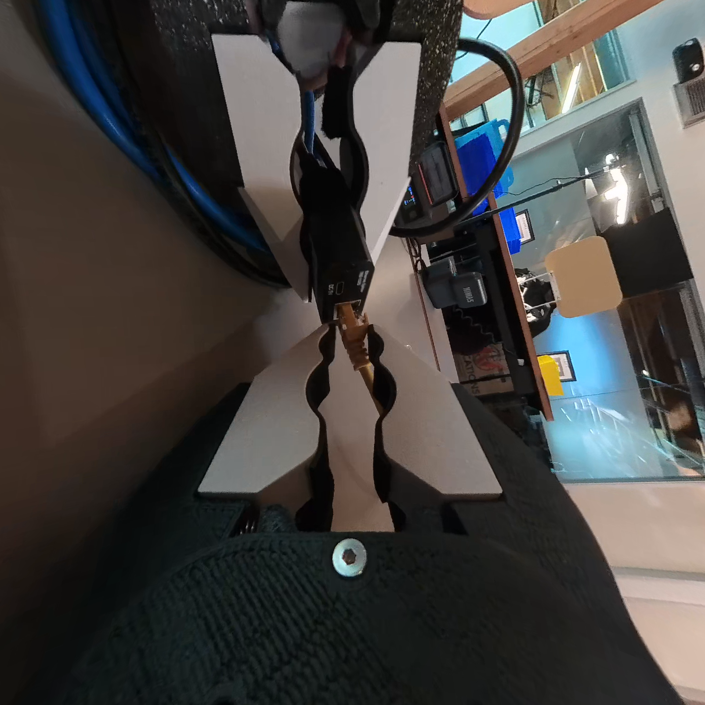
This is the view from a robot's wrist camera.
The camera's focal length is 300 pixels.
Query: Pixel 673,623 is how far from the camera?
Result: about 301.0 centimeters
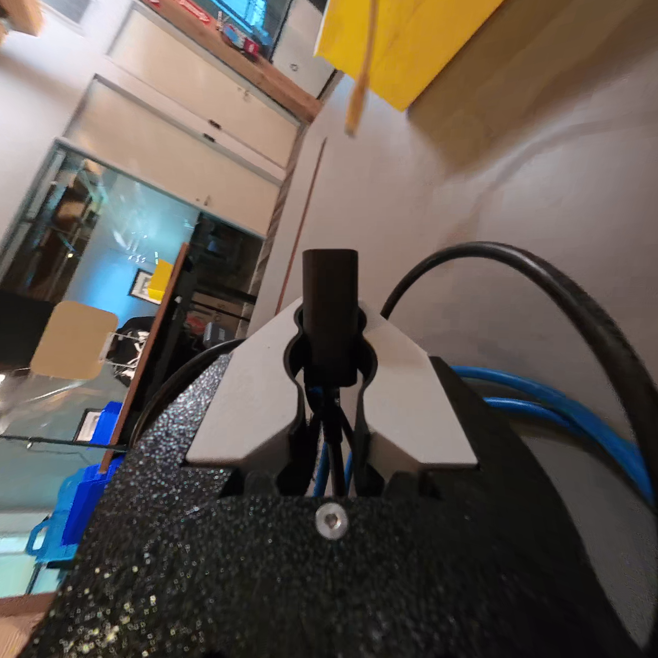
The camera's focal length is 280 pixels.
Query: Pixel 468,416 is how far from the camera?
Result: about 7.4 centimeters
